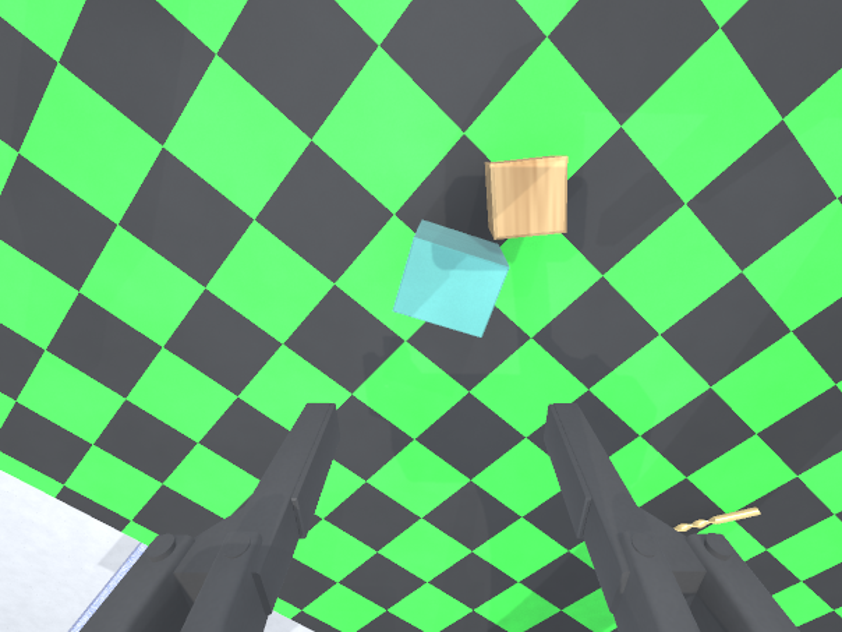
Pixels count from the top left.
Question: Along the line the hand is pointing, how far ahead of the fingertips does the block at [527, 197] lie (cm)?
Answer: Approximately 5.5 centimetres

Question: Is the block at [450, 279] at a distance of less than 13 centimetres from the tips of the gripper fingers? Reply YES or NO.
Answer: YES

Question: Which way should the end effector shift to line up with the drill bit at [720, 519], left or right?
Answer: Right

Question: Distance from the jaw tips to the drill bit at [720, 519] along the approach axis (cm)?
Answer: Approximately 6.9 centimetres

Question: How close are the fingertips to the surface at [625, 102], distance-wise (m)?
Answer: Approximately 0.152 metres

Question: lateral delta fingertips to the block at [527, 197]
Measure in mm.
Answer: Right by 34 millimetres

